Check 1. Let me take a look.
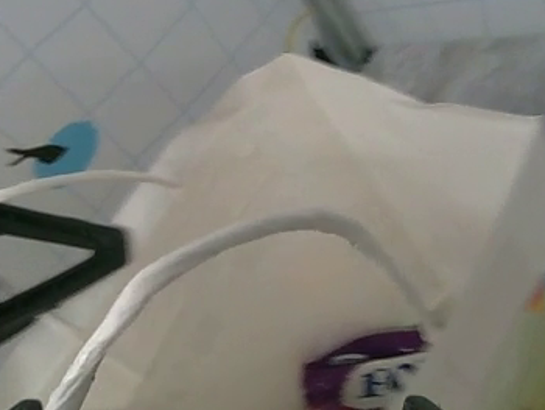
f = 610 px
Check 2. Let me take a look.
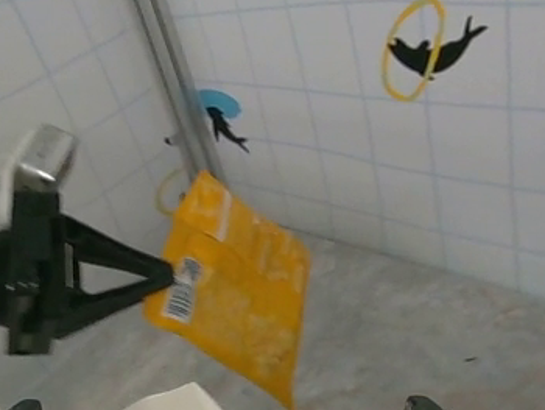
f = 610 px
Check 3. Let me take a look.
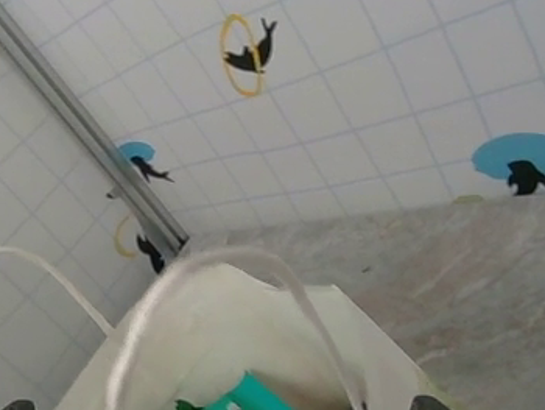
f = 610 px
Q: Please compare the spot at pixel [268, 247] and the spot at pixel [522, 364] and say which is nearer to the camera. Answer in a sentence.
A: The nearer to the camera, of the spot at pixel [268, 247] and the spot at pixel [522, 364], is the spot at pixel [522, 364].
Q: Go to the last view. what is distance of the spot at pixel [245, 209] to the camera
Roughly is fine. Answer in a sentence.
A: From the lens, the spot at pixel [245, 209] is about 36 in away.
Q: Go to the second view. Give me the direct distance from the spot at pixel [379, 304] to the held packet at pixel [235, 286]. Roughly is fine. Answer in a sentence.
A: The spot at pixel [379, 304] and the held packet at pixel [235, 286] are 10 in apart.
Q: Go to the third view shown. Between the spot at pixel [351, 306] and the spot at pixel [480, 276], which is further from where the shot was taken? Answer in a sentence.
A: Of the spot at pixel [480, 276] and the spot at pixel [351, 306], the one sitting further away is the spot at pixel [480, 276].
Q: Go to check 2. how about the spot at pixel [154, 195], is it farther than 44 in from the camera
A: No.
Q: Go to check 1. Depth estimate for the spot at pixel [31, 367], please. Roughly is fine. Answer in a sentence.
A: Measured from the camera, the spot at pixel [31, 367] is 9 in away.
